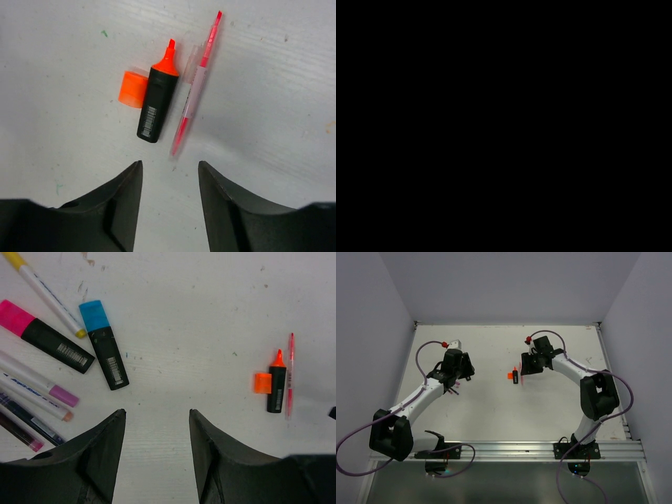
Query: How far do I need to slide sideways to line up with the thin pink pen near column 198, row 84 (cm)?
Result: 2.5 cm right
Query: find the forward offset of the thin pink pen near column 198, row 84 from the fingertips along the gripper's pointing direction
Answer in cm.
Result: 6.8 cm
